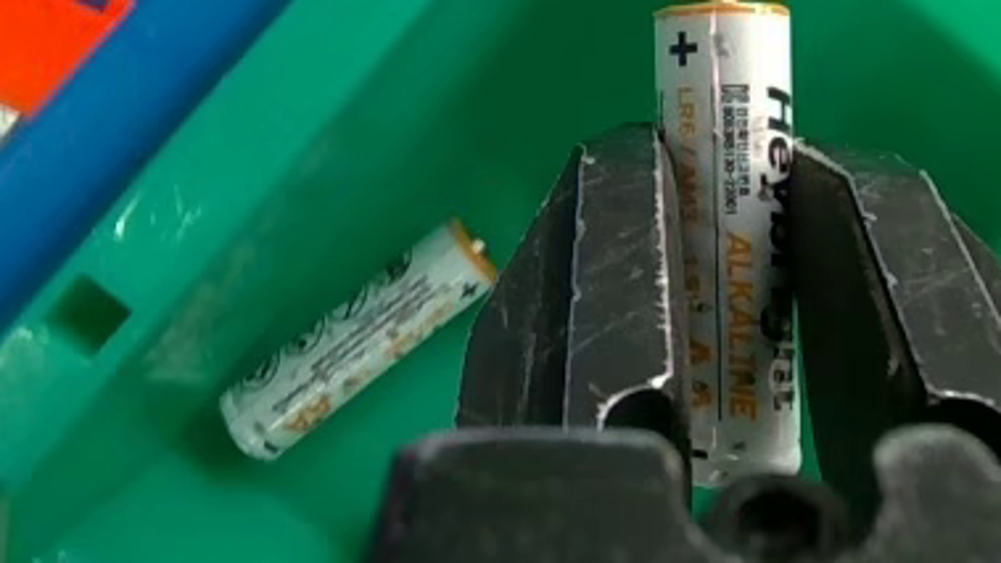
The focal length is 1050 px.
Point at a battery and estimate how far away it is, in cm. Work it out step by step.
Location: (445, 273)
Edges: (233, 439), (479, 244)
Apparent span = √((479 − 233)² + (439 − 244)²) = 314 px
Physical span ≈ 5.1 cm
Depth = focal length × physical span / apparent span = 1050 × 5.1 / 314 = 17.1 cm
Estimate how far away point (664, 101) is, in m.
0.11
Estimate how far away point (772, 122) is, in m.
0.10
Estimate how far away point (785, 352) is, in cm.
10.4
